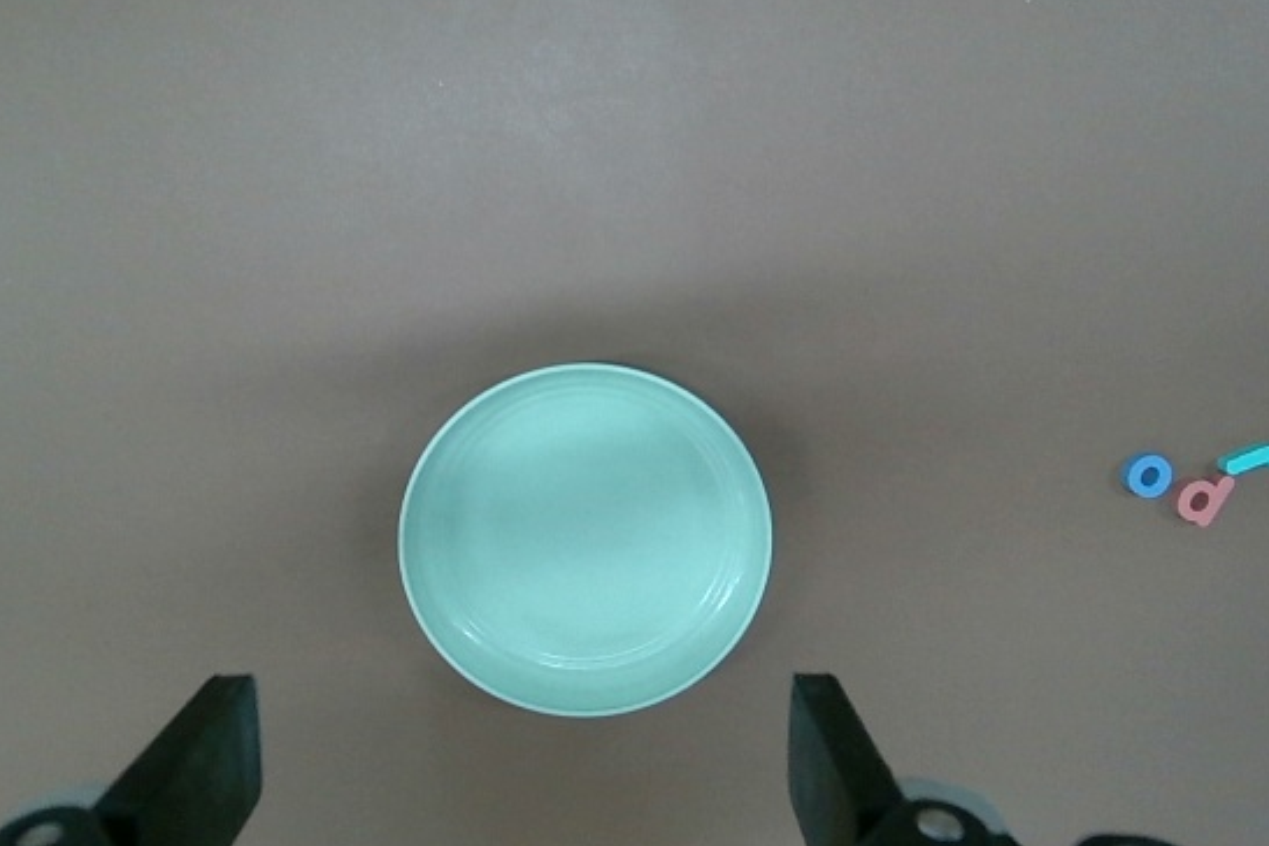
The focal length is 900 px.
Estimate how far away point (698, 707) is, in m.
0.53
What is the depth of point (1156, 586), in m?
0.52
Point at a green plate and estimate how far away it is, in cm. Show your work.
Position in the image: (589, 524)
Edge pixels: (400, 539), (770, 539)
Span in the image = 770 − 400 = 370 px
Actual span ≈ 19.7 cm
Depth = focal length × actual span ÷ span in the image = 900 × 19.7 ÷ 370 = 47.9 cm
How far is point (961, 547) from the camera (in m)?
0.51
